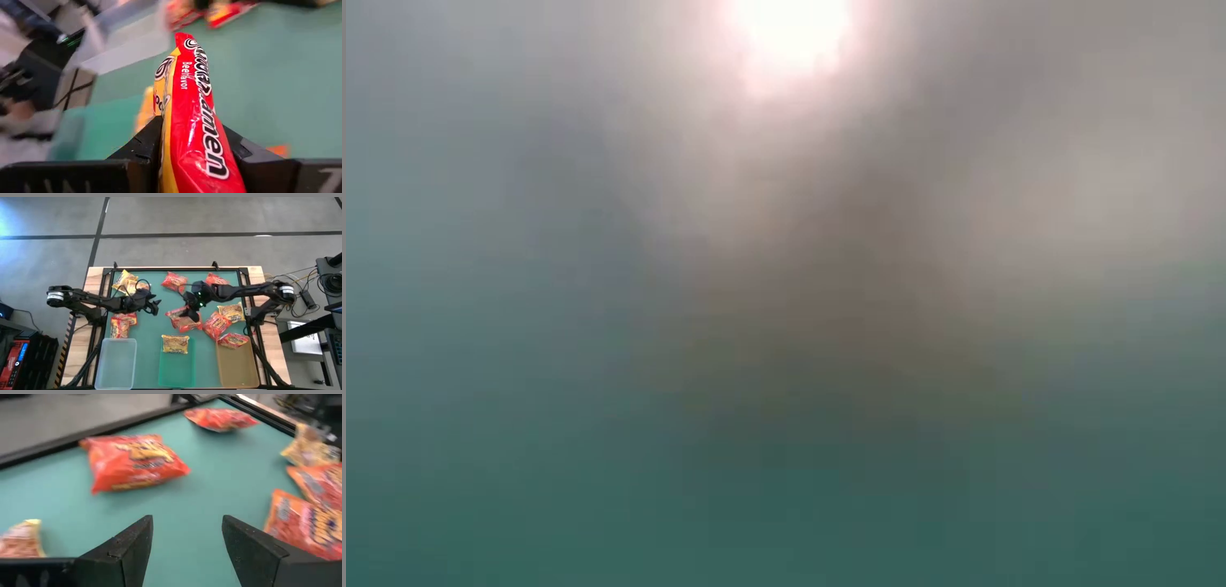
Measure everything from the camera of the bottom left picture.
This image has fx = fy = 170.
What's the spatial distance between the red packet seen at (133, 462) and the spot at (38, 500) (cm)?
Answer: around 13.5 centimeters
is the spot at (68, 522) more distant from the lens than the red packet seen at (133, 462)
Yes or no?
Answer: no
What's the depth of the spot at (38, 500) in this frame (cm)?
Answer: around 22.6 centimeters
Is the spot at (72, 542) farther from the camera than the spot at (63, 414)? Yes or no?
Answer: no
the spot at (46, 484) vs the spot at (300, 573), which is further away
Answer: the spot at (46, 484)
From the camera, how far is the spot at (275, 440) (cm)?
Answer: around 47.0 centimeters
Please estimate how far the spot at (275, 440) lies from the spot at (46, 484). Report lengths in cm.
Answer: around 53.2 centimeters
